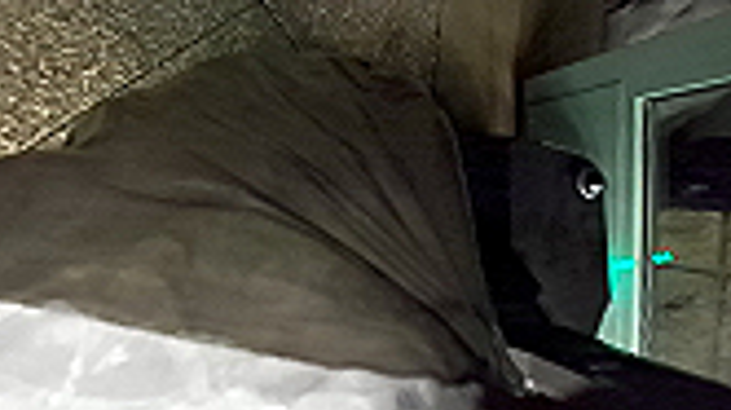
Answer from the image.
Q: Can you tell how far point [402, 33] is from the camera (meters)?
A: 0.856
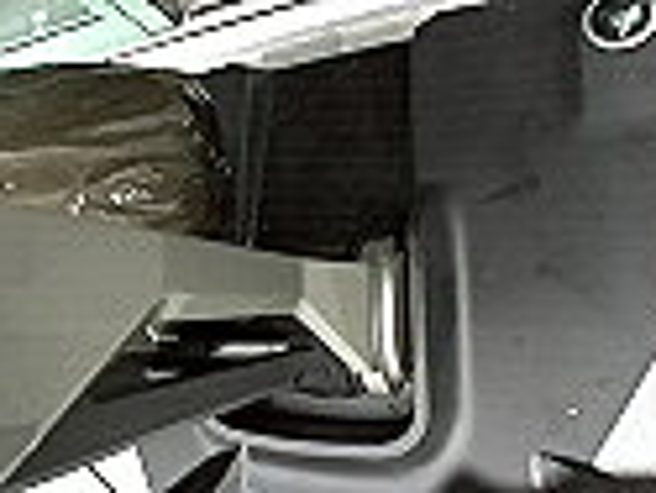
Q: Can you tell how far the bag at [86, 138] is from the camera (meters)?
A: 0.331
